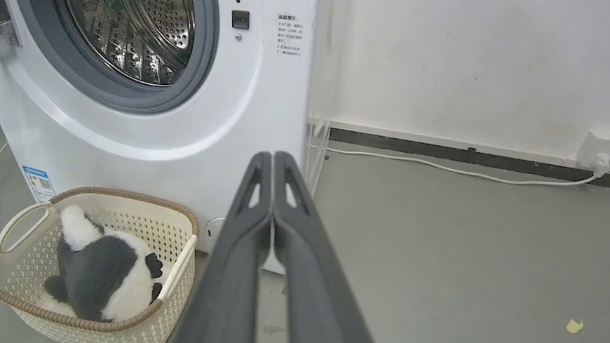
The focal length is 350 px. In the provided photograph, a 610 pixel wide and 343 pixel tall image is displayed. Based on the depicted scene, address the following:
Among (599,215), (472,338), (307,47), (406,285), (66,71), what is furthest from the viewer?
(599,215)

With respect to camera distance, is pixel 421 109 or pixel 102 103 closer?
pixel 102 103

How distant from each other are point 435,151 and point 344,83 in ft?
1.08

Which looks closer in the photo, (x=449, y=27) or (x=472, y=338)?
(x=472, y=338)

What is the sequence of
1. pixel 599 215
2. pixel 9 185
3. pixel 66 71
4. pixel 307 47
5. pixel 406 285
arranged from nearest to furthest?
pixel 307 47 → pixel 66 71 → pixel 406 285 → pixel 9 185 → pixel 599 215

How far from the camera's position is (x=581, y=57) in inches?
32.68

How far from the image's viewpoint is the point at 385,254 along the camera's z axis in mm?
768

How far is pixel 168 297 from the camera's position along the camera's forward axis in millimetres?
481

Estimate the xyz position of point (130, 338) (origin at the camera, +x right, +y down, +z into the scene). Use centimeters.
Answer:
(-23.7, 22.8, 45.9)

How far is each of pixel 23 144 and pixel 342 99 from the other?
789 millimetres

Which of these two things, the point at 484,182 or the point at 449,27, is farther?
the point at 484,182

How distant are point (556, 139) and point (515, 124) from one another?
4.32 inches

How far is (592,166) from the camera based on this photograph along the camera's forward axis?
3.098 ft

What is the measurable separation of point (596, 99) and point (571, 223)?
0.30m

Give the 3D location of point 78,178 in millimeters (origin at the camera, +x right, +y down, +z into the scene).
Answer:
(-448, 16, 634)

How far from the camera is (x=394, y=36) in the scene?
0.88m

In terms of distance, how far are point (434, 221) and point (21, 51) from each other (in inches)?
35.80

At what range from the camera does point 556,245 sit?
823mm

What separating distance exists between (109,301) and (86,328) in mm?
77

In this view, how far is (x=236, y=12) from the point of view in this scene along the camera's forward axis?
40.3cm

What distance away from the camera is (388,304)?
2.217 ft

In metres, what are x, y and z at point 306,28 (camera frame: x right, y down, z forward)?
(0.002, -0.163, 0.382)

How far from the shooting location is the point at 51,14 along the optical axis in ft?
1.61
